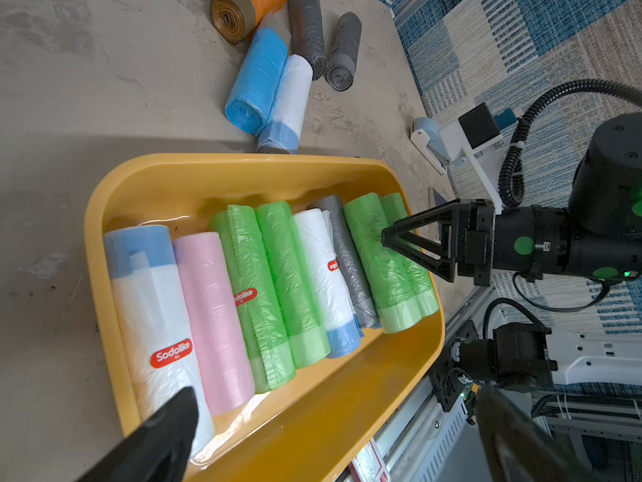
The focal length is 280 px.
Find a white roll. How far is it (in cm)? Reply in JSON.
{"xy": [280, 135], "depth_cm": 31.3}
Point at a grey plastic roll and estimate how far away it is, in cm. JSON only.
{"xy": [331, 204], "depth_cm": 33.4}
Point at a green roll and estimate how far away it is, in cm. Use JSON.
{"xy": [305, 328], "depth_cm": 26.6}
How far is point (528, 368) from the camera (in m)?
0.400
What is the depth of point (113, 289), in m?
0.181
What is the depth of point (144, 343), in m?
0.182
